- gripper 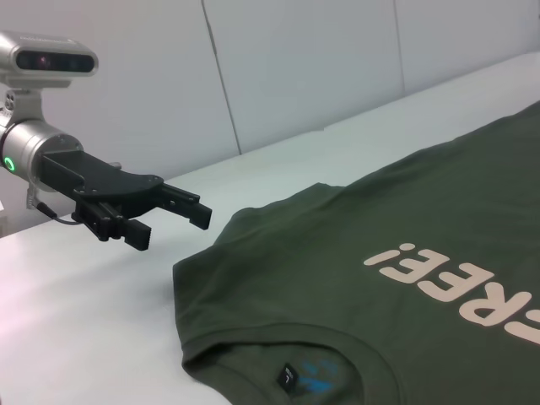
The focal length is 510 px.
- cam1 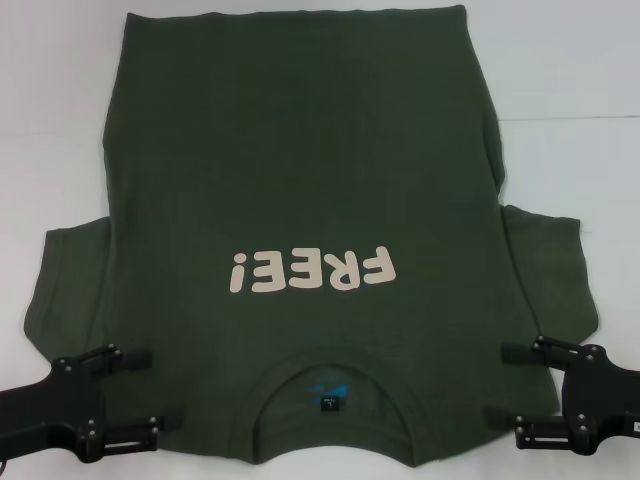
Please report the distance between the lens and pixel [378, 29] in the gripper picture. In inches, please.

From where the picture was taken, pixel [378, 29] in the gripper picture is about 40 inches away.

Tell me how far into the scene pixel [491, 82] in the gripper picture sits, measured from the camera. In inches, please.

Pixel [491, 82] in the gripper picture appears at a camera distance of 40 inches.

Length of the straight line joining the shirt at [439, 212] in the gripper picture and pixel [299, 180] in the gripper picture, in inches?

Measured in 3D, the distance from the shirt at [439, 212] in the gripper picture to pixel [299, 180] in the gripper picture is 9 inches.

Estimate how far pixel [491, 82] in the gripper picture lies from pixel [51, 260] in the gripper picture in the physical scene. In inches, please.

Pixel [491, 82] in the gripper picture lies at a distance from pixel [51, 260] in the gripper picture of about 33 inches.

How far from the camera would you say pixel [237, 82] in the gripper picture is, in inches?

The distance between the lens and pixel [237, 82] in the gripper picture is 36 inches.

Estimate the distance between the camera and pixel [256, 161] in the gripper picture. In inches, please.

Looking through the camera, pixel [256, 161] in the gripper picture is about 34 inches away.

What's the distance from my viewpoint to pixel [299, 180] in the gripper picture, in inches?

By my estimate, pixel [299, 180] in the gripper picture is 28 inches from the camera.

